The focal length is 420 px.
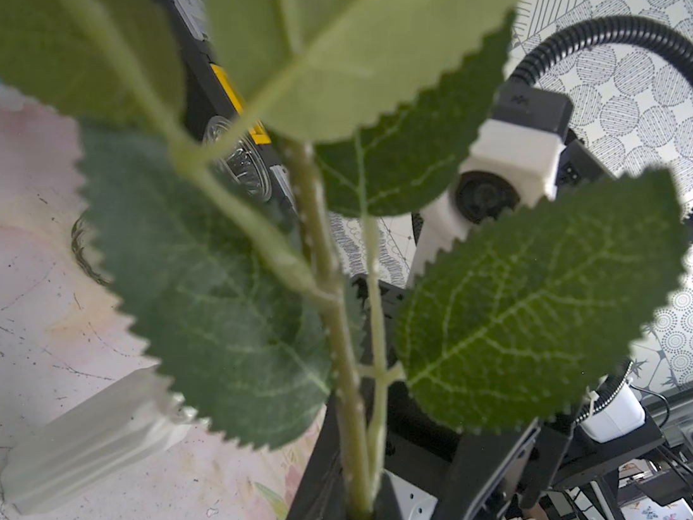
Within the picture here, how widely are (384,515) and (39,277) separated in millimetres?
483

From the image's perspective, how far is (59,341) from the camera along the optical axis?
1.408ft

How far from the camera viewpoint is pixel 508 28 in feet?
0.20

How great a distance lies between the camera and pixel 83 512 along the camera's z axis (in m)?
0.38

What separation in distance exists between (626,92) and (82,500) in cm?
87.2

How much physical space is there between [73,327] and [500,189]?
0.47 m

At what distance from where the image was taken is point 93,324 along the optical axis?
0.47 metres

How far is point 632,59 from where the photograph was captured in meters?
0.66

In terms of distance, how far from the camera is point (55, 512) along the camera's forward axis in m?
0.36

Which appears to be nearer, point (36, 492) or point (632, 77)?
point (36, 492)

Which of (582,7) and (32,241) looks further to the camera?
(582,7)

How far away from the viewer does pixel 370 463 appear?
0.09m

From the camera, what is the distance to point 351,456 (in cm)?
8.0

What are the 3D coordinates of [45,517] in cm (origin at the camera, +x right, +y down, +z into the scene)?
(-24.2, 19.5, 35.2)

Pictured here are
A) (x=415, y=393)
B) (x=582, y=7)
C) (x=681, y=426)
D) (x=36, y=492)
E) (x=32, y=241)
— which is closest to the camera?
(x=415, y=393)

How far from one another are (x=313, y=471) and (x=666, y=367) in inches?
36.29

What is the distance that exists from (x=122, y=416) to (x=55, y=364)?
0.17 m

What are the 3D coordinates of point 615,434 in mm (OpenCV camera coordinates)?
(264, 159, 406)

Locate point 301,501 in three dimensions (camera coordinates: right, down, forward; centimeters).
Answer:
(-1.2, 6.4, 12.1)

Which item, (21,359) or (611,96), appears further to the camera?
(611,96)

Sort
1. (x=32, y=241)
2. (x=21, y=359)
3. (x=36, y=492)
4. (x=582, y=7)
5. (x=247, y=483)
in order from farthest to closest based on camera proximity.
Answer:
(x=582, y=7) > (x=247, y=483) > (x=32, y=241) > (x=21, y=359) > (x=36, y=492)

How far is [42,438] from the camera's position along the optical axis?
0.33 metres

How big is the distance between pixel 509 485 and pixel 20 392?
1.339 feet
